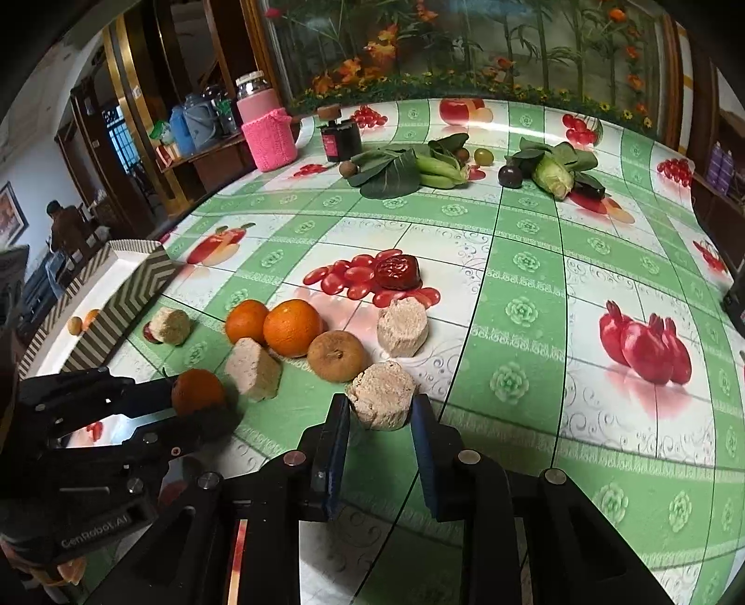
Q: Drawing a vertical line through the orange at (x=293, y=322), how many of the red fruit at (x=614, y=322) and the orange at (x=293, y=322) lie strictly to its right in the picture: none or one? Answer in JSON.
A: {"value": "one"}
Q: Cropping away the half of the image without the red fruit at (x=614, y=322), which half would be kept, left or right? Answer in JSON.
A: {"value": "right"}
